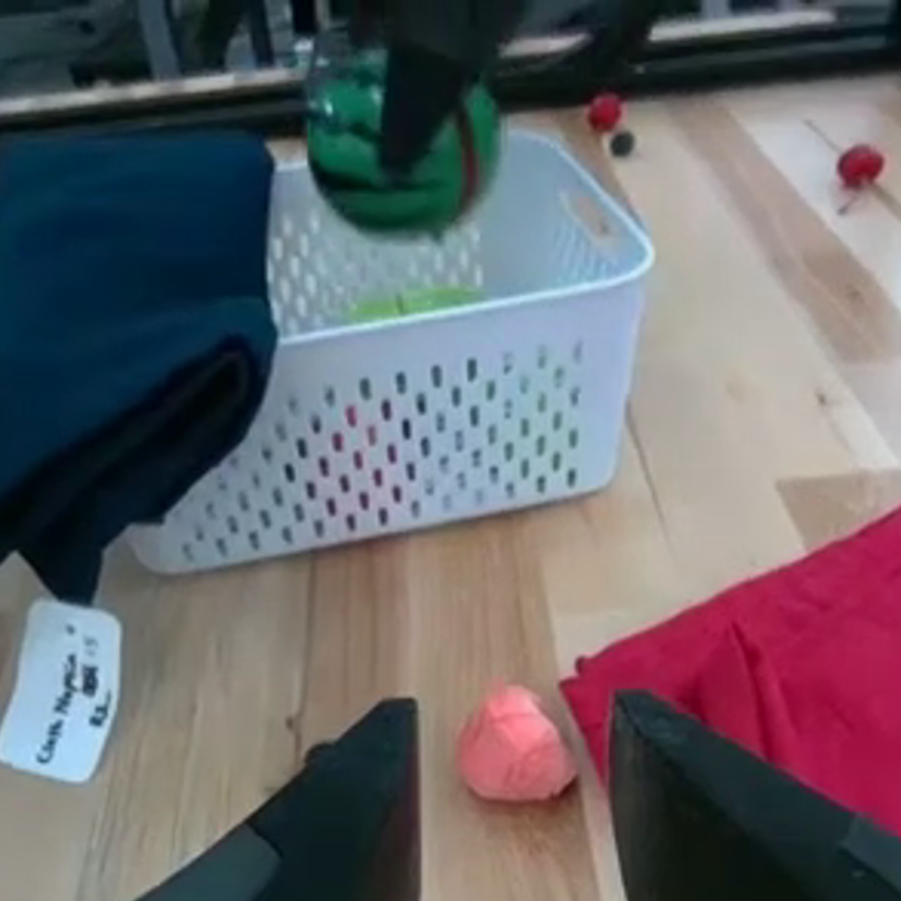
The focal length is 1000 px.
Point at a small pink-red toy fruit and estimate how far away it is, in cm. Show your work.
Position in the image: (512, 748)
Edge pixels: (474, 714), (559, 798)
Apparent span = √((559 − 474)² + (798 − 714)²) = 120 px
True span ≈ 3.1 cm
Distance from the camera = focal length × true span / apparent span = 1000 × 3.1 / 120 = 25.8 cm
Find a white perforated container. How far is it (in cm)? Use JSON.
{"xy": [407, 401], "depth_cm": 30.5}
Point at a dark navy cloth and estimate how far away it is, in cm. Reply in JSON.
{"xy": [106, 339], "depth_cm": 28.0}
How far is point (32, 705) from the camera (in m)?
0.29
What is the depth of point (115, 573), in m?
0.35
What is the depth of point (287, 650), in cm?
31.7
